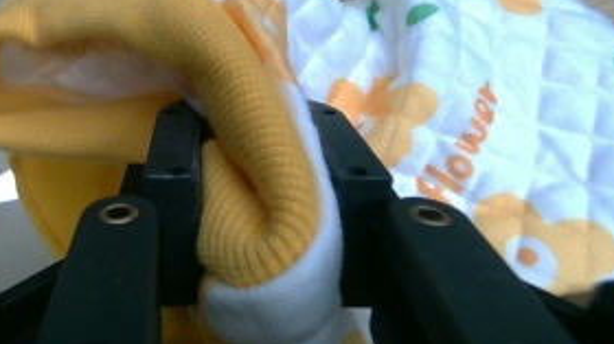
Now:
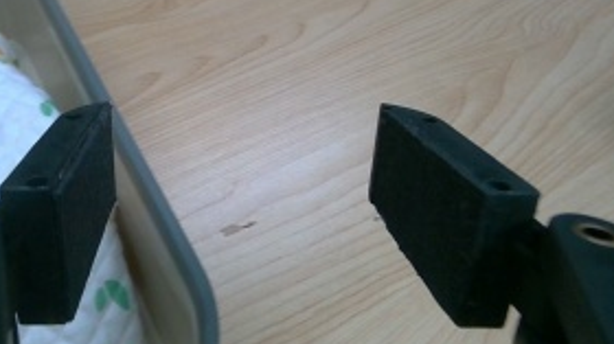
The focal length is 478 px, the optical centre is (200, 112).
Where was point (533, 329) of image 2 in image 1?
on the gripper
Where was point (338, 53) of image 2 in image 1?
out of view
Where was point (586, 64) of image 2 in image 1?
out of view
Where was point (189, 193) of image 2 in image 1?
hidden
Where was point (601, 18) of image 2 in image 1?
out of view
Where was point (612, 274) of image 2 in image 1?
on the gripper
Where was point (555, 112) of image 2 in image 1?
out of view
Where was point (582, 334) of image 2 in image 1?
on the gripper
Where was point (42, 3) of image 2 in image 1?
out of view
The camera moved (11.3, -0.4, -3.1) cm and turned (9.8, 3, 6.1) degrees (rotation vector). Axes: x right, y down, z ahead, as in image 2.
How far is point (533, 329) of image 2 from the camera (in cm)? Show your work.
Same point in image 1: it moves with the camera, so can't triangulate
Estimated depth ≈ 6.6 cm
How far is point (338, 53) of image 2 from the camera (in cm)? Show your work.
Same point in image 1: out of view, so can't triangulate
Estimated depth ≈ 33.3 cm
